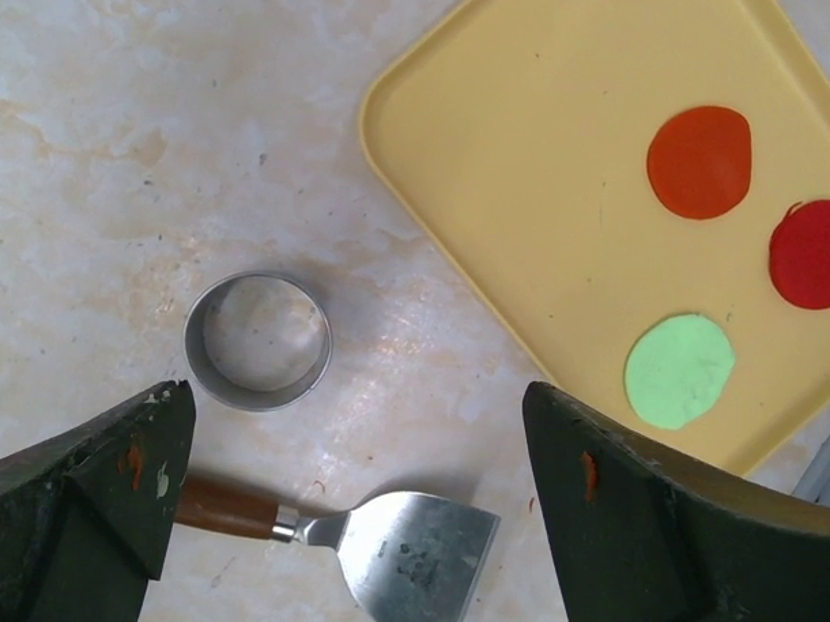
**Question:** Scanning the photo from left to right, which object comes up first: the thin handle or the red disc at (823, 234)?
**Answer:** the thin handle

**Question:** Which way, left or right, would I slide the gripper in a photo edit to move it toward the thin handle?
**Answer:** left

**Question:** Splitting the photo into two halves along a vertical line through the gripper, is the red disc found in the right or left part?
**Answer:** right

